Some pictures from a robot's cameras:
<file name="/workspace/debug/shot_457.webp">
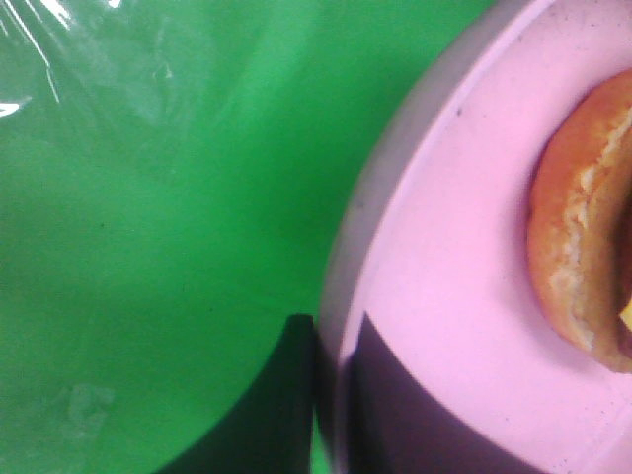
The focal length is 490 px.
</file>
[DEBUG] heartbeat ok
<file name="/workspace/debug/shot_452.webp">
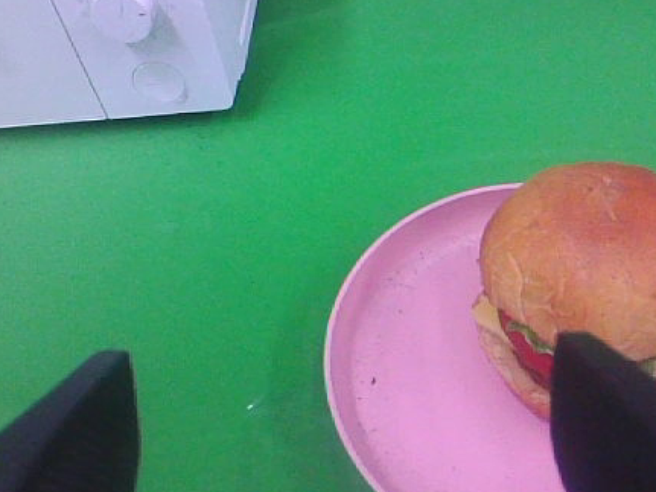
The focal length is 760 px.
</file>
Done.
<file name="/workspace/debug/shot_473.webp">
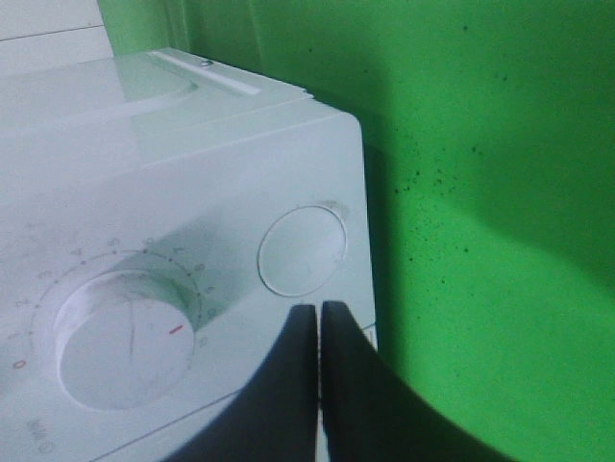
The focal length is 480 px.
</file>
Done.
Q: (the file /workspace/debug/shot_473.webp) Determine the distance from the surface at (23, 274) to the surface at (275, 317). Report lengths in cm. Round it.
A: 8 cm
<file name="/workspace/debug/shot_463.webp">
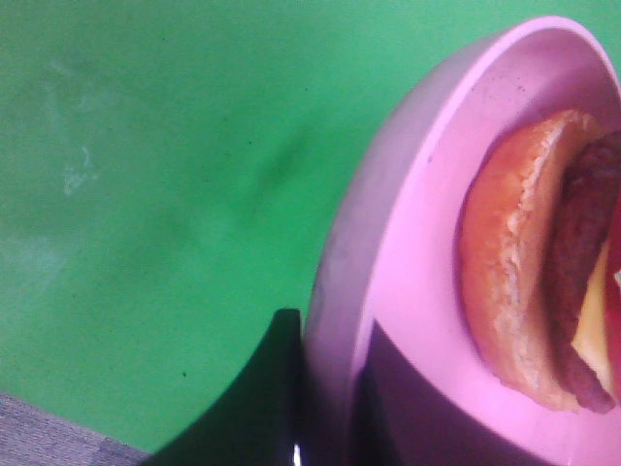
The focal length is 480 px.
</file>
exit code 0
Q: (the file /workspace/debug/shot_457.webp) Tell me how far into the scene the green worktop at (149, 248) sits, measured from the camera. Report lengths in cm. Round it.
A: 20 cm
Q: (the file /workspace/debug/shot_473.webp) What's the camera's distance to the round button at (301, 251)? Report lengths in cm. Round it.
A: 17 cm
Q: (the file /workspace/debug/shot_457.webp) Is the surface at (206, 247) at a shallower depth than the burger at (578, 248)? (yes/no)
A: No
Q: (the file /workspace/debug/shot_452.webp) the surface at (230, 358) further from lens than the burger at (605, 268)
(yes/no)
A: Yes
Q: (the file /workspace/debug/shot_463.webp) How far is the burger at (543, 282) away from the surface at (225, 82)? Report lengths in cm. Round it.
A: 17 cm
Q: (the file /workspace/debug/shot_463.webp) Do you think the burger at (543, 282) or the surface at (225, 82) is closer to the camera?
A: The burger at (543, 282)
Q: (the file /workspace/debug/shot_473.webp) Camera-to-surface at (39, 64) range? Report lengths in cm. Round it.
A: 68 cm
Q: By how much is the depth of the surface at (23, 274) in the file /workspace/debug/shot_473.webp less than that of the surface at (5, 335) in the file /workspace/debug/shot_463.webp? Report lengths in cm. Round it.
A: 7 cm
